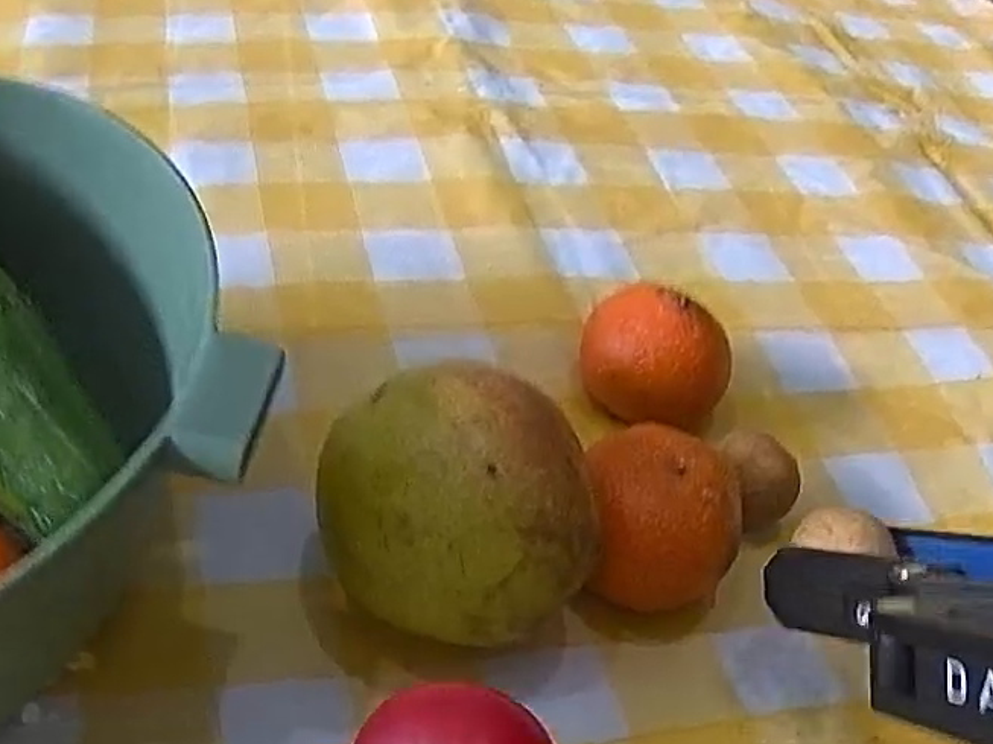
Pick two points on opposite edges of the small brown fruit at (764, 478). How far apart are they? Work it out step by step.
Real span ≈ 2.6 cm
Endpoints: (750, 431), (777, 521)
Apparent span = √((777 − 750)² + (521 − 431)²) = 94 px
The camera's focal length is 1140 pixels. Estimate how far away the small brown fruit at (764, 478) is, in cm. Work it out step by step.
Depth = focal length × real span / apparent span = 1140 × 2.6 / 94 = 31.5 cm
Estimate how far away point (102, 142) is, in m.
0.260
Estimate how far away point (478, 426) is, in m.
0.240
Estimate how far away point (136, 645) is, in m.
0.259
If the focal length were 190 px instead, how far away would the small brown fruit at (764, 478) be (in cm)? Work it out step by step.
Depth = focal length × real span / apparent span = 190 × 2.6 / 94 = 5.3 cm
